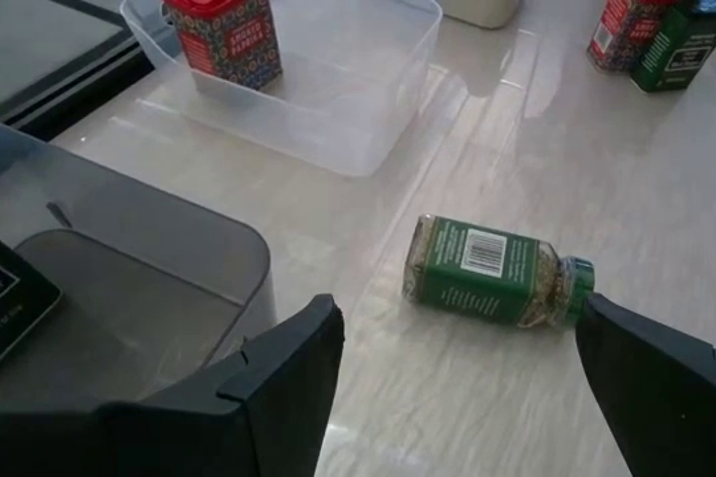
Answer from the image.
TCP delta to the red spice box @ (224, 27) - left 5.9 in; up 3.8 in; forward 9.6 in
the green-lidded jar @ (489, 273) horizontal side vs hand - right
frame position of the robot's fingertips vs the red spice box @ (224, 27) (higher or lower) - lower
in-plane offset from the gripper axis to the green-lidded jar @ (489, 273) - right 1.1 in; down 1.7 in
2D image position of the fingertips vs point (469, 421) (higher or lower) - higher
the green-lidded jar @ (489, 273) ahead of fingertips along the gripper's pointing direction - 4.9 in
